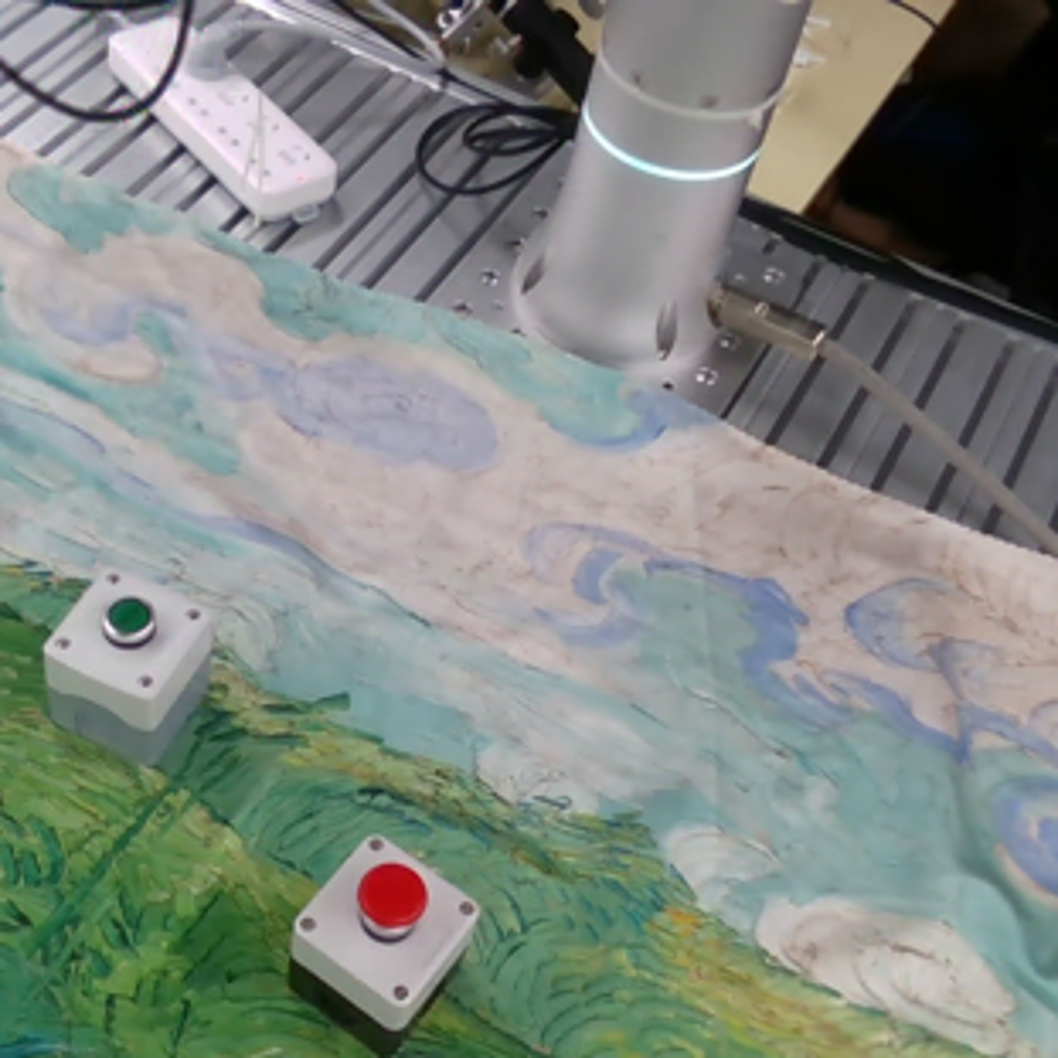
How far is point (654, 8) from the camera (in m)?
0.947
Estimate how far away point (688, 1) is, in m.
0.930
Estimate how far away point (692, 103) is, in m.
0.977
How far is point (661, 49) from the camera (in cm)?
95.9
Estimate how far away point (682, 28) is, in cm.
94.3
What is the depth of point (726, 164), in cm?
102.0
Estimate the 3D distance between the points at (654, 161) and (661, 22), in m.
0.095
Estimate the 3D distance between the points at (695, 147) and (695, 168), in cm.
1.6
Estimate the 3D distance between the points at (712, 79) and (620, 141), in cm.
7.9
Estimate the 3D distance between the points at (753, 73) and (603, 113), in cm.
10.4
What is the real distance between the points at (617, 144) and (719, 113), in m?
0.072
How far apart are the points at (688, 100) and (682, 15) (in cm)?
5.6
